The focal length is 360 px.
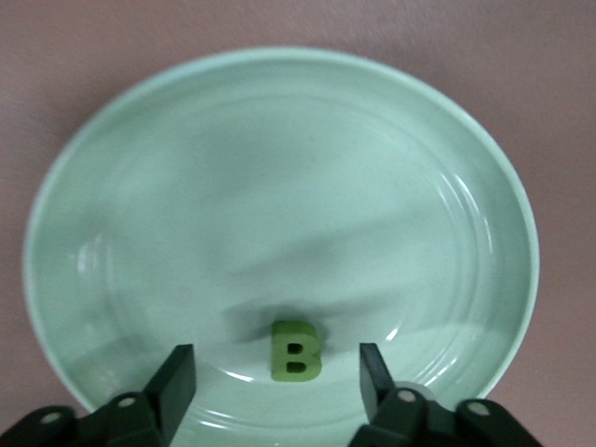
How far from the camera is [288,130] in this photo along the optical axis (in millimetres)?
134

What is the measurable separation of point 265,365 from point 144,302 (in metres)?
0.066

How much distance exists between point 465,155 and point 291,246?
0.076 meters

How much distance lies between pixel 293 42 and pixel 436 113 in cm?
5.5

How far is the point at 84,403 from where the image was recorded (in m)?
0.154

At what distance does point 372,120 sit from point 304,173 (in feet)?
0.106

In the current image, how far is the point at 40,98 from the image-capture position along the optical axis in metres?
0.131

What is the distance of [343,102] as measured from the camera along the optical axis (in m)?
0.127

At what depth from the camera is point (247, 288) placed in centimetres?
16.2

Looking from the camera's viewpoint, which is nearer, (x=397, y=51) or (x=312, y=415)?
(x=397, y=51)

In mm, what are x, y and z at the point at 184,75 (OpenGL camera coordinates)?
(-35, 45, -108)

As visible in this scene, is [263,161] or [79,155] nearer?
[79,155]

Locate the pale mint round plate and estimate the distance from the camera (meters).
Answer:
(279, 148), 0.137 meters

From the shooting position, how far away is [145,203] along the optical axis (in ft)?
0.469

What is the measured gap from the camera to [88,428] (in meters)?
0.104

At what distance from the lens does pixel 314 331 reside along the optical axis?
169 millimetres

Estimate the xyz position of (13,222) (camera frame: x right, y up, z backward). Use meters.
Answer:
(-0.120, 0.001, -0.149)

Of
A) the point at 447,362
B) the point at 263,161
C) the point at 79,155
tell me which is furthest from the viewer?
the point at 447,362
